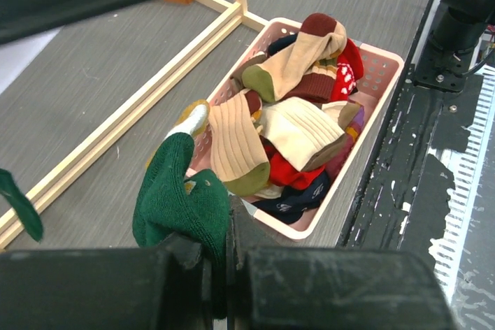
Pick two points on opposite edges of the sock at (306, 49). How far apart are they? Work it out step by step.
Real size ≈ 14.1 cm
Edges: (257, 91), (339, 22)
Size in pixels = √((339 - 257)² + (91 - 22)²) = 107 px
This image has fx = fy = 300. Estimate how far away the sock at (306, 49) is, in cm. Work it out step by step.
Depth = focal length · real size / size in pixels = 300 · 14.1 / 107 = 39.5 cm
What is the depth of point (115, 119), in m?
0.480
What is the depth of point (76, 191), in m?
0.492
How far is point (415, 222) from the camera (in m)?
0.391
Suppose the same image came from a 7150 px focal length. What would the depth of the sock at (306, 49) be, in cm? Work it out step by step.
Depth = focal length · real size / size in pixels = 7150 · 14.1 / 107 = 942.2 cm
